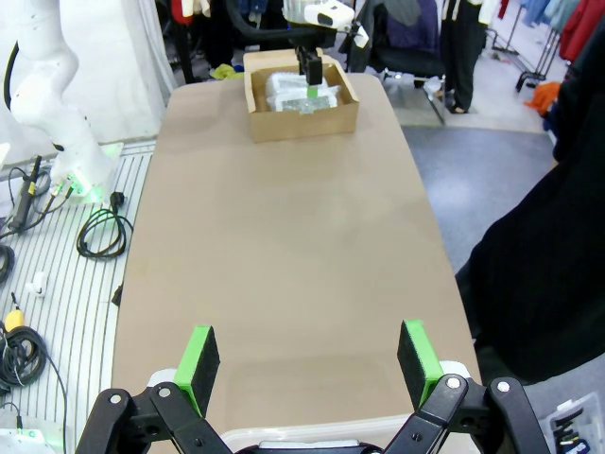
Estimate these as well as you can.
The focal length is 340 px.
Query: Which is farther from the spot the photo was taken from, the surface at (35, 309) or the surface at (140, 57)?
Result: the surface at (140, 57)
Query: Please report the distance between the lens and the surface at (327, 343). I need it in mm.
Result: 515 mm
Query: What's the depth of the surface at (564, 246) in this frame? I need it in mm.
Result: 444 mm
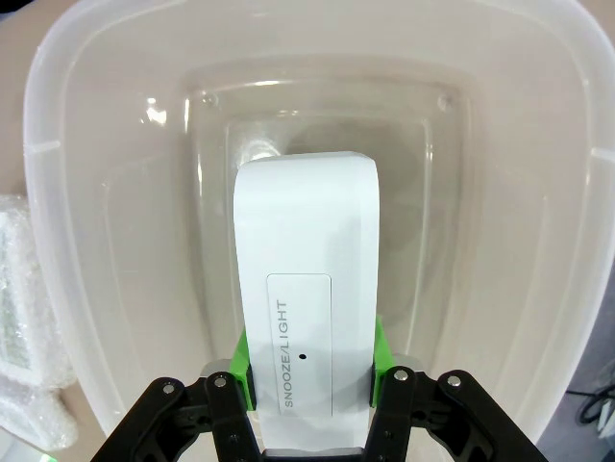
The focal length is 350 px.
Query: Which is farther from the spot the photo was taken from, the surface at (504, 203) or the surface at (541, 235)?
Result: the surface at (504, 203)
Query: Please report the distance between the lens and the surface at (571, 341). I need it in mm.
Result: 101 mm
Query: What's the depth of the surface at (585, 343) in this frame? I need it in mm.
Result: 97 mm
